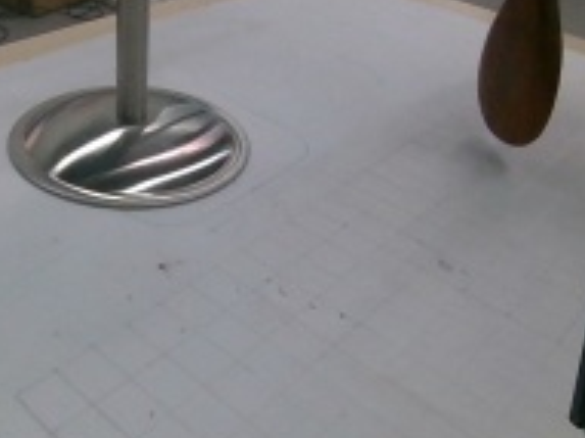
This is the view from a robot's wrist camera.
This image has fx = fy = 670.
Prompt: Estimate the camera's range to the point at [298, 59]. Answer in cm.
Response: 55.8

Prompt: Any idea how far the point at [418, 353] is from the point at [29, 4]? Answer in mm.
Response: 2097

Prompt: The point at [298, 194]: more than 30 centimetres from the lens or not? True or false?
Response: True.

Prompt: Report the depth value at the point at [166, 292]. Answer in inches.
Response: 12.1

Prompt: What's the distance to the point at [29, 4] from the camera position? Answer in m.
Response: 2.048

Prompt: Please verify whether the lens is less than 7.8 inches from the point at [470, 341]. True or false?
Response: False.

